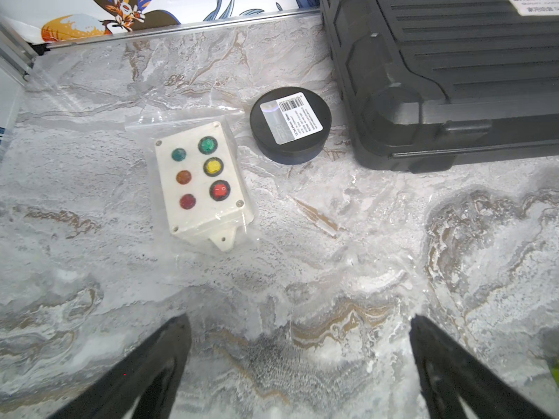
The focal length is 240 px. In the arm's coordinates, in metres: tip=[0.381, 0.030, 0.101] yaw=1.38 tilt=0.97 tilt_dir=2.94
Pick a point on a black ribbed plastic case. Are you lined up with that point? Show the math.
Black ribbed plastic case: at (495, 71)
Spot straight below the gripper: (297, 332)
Offset right in the image ~ 0.157 m
Offset up in the image ~ 0.171 m
Image right, in the arm's axes = (cos(yaw), sin(yaw)) = (cos(1.38), sin(1.38)) = (0.190, 0.982)
Image up, in the arm's axes = (-sin(yaw), cos(yaw)) = (-0.982, 0.190)
Move = offset right * image right + offset up * image up = 0.157 * (0.190, 0.982) + 0.171 * (-0.982, 0.190) = (-0.138, 0.187) m
Target = tip + move = (0.381, 0.030) + (-0.138, 0.187) = (0.243, 0.217) m
Length of the move = sqrt((-0.138)**2 + 0.187**2) = 0.232 m
Lined up (within 0.02 m)? 0.232 >= 0.02, so no
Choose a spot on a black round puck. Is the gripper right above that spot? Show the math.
Black round puck: at (290, 123)
Spot straight below the gripper: (297, 332)
Offset right in the image ~ -0.009 m
Offset up in the image ~ 0.171 m
Image right, in the arm's axes = (cos(yaw), sin(yaw)) = (cos(1.38), sin(1.38)) = (0.190, 0.982)
Image up, in the arm's axes = (-sin(yaw), cos(yaw)) = (-0.982, 0.190)
Move = offset right * image right + offset up * image up = -0.009 * (0.190, 0.982) + 0.171 * (-0.982, 0.190) = (-0.170, 0.024) m
Target = tip + move = (0.381, 0.030) + (-0.170, 0.024) = (0.211, 0.054) m
Length of the move = sqrt((-0.170)**2 + 0.024**2) = 0.172 m
Lined up (within 0.02 m)? 0.172 >= 0.02, so no
